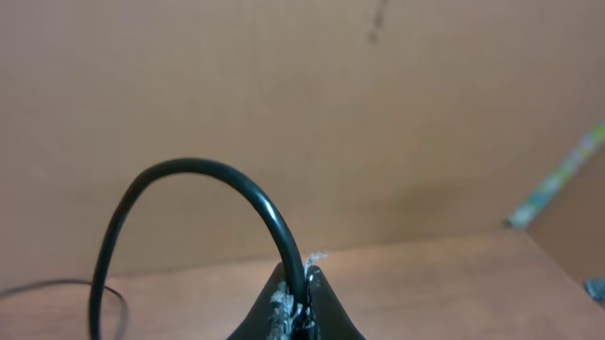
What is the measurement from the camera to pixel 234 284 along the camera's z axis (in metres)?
0.666

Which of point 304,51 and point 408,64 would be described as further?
point 408,64

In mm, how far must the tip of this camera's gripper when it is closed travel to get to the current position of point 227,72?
392

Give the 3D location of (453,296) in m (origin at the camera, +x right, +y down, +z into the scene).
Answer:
(0.358, 0.300, 0.729)

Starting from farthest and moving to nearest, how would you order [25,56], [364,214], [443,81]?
1. [364,214]
2. [443,81]
3. [25,56]

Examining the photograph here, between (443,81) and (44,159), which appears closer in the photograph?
(44,159)

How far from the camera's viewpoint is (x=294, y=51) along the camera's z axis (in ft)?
1.426

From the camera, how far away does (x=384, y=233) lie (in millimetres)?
785

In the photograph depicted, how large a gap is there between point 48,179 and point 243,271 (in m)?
0.404

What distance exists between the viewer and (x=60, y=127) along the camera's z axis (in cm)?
42.0

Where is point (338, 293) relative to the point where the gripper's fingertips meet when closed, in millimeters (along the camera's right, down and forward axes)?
(80, 242, 596)

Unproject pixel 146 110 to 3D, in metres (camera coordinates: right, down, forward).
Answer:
(-0.224, -0.087, 0.436)

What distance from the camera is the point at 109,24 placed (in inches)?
14.25

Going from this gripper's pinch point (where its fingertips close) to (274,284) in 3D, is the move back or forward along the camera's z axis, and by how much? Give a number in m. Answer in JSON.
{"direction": "back", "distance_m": 0.019}

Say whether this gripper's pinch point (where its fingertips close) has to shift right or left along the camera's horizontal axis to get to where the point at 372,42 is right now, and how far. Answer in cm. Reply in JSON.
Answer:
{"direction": "right", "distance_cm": 10.3}

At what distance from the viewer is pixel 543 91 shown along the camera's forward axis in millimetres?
605

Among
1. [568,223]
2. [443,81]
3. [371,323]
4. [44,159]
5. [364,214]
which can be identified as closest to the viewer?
[44,159]

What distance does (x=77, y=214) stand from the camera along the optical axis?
0.511 meters

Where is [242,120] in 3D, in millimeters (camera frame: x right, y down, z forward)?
(-96, -79, 482)

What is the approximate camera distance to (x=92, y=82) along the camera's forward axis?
395mm

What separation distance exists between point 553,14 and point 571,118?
11.80 inches

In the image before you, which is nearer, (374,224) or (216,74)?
(216,74)

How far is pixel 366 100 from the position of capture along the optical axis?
20.28 inches

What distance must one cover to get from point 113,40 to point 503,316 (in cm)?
92.1

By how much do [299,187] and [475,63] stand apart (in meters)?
0.382

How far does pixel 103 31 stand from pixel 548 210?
110.1 centimetres

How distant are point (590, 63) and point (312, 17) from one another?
57.4 centimetres
